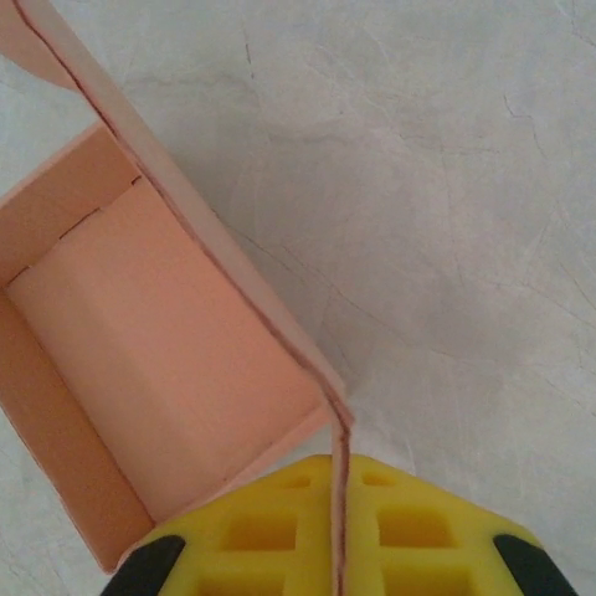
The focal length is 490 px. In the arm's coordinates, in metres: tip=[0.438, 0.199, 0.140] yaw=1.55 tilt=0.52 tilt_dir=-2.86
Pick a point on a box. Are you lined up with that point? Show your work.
Box: pixel (143, 360)
Going straight down, the gripper lands at: (382, 387)
Error right in the picture ≈ -0.112 m
Error up in the picture ≈ 0.012 m
Picture right, in the arm's axes = (cos(yaw), sin(yaw)) = (cos(1.55), sin(1.55)) = (0.021, 1.000)
Picture up, in the arm's axes = (-sin(yaw), cos(yaw)) = (-1.000, 0.021)
Move = error right × picture right + error up × picture up = -0.112 × (0.021, 1.000) + 0.012 × (-1.000, 0.021) = (-0.014, -0.112) m
New position = tip + move = (0.438, 0.199) + (-0.014, -0.112) = (0.424, 0.087) m
Length of the move = √((-0.014)² + (-0.112)²) = 0.113 m
Lined up (within 0.02 m)? 0.113 ≥ 0.02, so no
